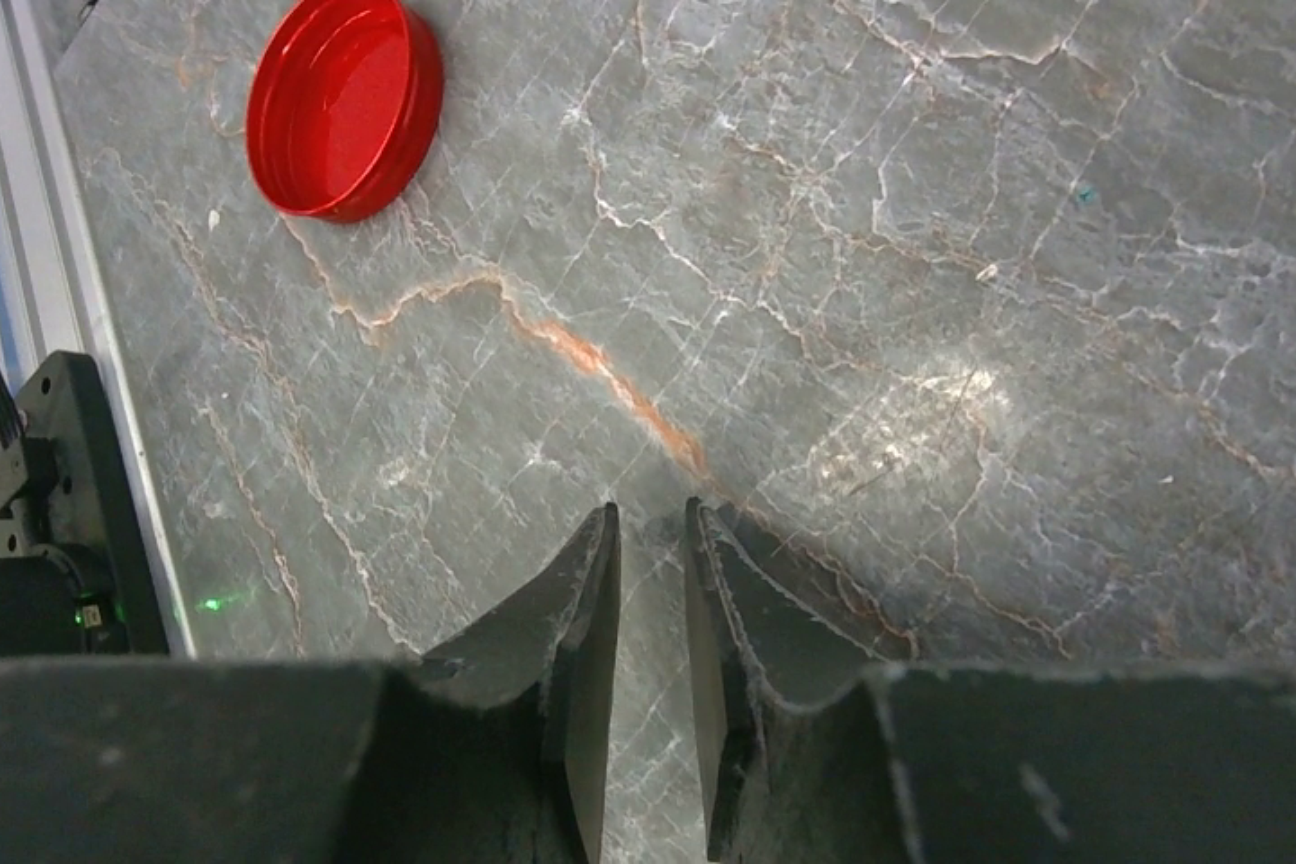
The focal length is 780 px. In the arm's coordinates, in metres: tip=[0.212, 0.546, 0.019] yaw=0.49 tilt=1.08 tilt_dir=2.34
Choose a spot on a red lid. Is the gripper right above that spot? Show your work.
Red lid: at (342, 108)
Spot straight below the gripper: (673, 522)
Offset right in the image ≈ -0.102 m
Offset up in the image ≈ 0.115 m
Image right, in the arm's axes = (cos(yaw), sin(yaw)) = (cos(0.49), sin(0.49)) = (0.882, 0.471)
Image up, in the arm's axes = (-sin(yaw), cos(yaw)) = (-0.471, 0.882)
Move = offset right × image right + offset up × image up = -0.102 × (0.882, 0.471) + 0.115 × (-0.471, 0.882) = (-0.144, 0.053) m
New position = tip + move = (0.212, 0.546) + (-0.144, 0.053) = (0.068, 0.599) m
Length of the move = √((-0.144)² + 0.053²) = 0.153 m
Lined up (within 0.02 m)? 0.153 ≥ 0.02, so no
